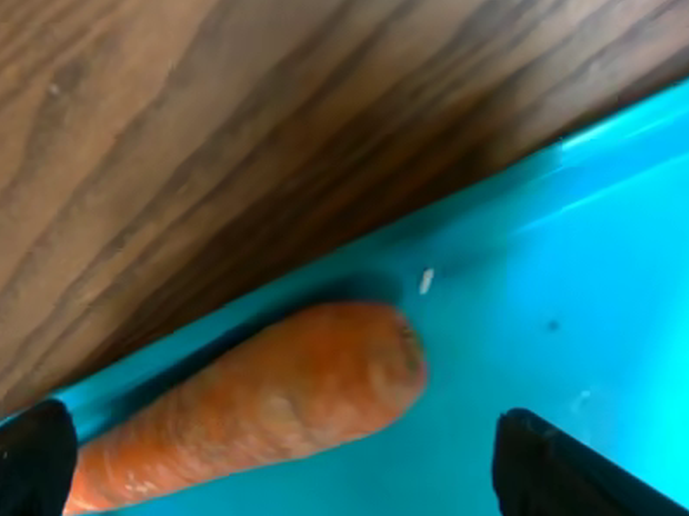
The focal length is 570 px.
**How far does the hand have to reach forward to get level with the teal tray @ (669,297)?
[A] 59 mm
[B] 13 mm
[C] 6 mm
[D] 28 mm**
D

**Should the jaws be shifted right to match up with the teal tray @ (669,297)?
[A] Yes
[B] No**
A

